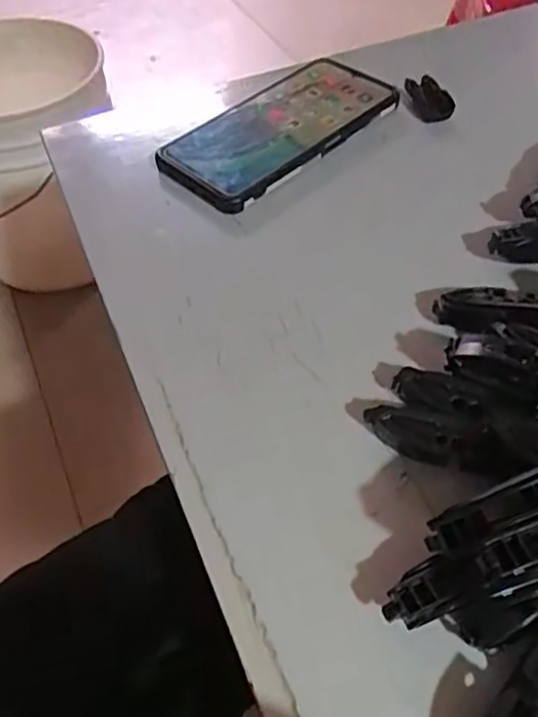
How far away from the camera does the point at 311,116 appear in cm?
46.1

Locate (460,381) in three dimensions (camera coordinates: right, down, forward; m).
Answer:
(0.087, 0.010, 0.300)

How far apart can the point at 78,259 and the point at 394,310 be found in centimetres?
87.2

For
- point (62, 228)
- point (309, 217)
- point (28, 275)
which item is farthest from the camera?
point (28, 275)

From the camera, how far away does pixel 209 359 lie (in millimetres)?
348

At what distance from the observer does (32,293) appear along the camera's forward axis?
123.6 centimetres

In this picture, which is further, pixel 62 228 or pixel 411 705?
pixel 62 228

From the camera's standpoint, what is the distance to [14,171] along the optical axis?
98.4 cm

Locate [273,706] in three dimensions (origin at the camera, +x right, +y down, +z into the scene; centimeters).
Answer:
(0.2, 12.6, 24.5)

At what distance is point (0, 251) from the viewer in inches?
46.19

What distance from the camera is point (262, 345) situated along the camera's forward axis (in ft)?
1.15

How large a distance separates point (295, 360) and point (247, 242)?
95mm

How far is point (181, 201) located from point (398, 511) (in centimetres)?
24.3

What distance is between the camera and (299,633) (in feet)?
0.85

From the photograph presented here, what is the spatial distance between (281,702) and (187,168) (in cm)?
31.6

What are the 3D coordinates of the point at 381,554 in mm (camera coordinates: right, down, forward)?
(46, 81, 275)

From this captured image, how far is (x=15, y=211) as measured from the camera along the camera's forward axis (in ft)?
3.44

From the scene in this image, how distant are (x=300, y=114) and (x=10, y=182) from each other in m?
0.68

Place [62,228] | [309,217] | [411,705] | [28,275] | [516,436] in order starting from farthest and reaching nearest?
1. [28,275]
2. [62,228]
3. [309,217]
4. [516,436]
5. [411,705]

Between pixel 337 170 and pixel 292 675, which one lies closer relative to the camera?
pixel 292 675

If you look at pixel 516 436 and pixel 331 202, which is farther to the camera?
pixel 331 202

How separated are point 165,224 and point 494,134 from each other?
23.4 centimetres

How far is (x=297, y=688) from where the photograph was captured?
0.811 ft
